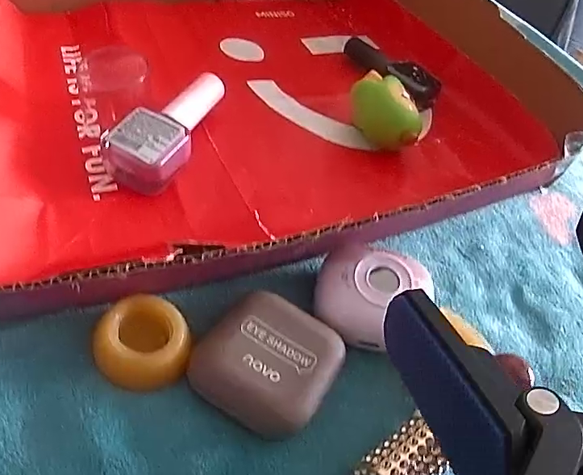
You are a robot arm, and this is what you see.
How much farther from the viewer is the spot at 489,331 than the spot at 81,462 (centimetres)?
8.1
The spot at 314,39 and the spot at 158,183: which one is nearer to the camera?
spot at 158,183
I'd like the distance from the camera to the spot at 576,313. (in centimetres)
24.5
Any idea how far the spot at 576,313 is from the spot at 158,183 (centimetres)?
23.4
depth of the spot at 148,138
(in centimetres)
21.8
